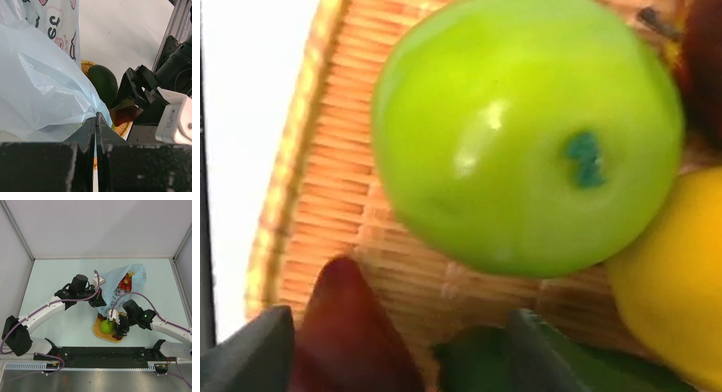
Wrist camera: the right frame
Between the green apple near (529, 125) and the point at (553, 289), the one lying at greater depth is the point at (553, 289).
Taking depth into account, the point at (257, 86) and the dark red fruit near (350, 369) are 11.4 centimeters apart.
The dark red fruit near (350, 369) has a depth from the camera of 15.3 centimeters.
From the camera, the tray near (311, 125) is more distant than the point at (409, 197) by 4.3 centimeters.
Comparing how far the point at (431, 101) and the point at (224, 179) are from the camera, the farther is the point at (224, 179).
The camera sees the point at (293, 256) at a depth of 19.7 centimeters.
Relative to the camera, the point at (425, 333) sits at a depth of 20.0 centimeters.
